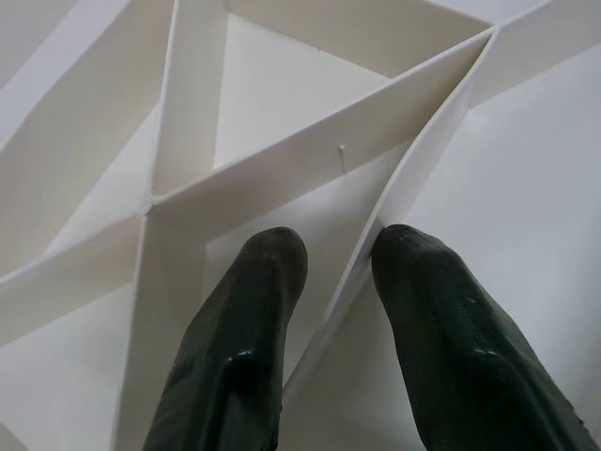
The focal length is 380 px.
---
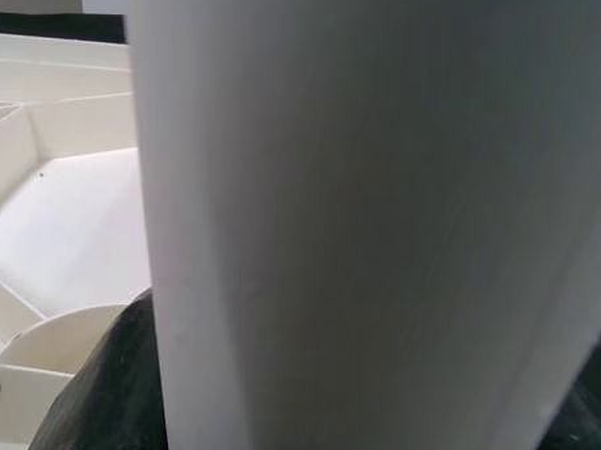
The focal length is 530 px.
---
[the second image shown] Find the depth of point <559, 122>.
4.7cm.
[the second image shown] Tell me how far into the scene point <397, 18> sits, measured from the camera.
4.3cm.
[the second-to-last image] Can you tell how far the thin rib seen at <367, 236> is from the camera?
9.7cm.
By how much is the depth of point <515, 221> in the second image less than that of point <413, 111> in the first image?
6.4cm.
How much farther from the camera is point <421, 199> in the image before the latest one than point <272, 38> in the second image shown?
7.5cm.
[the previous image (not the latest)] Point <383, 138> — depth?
12.0cm.
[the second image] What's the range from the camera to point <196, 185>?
5.3cm.
